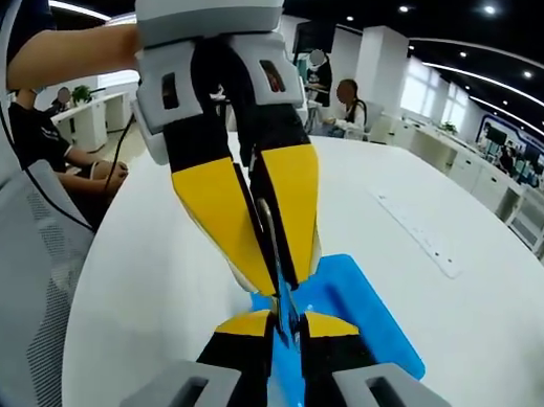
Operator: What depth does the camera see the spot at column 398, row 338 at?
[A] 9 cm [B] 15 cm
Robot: [B] 15 cm
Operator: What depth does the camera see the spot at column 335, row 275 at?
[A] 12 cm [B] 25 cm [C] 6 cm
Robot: [B] 25 cm
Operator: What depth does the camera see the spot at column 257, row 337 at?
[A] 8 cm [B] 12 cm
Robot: [A] 8 cm
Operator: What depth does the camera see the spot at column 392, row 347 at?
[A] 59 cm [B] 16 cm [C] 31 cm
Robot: [B] 16 cm
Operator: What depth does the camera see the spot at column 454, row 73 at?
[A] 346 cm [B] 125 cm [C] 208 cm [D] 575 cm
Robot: [A] 346 cm
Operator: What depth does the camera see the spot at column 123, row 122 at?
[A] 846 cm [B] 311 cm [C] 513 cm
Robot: [B] 311 cm
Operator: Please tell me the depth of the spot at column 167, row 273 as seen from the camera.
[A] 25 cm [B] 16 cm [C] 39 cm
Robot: [A] 25 cm
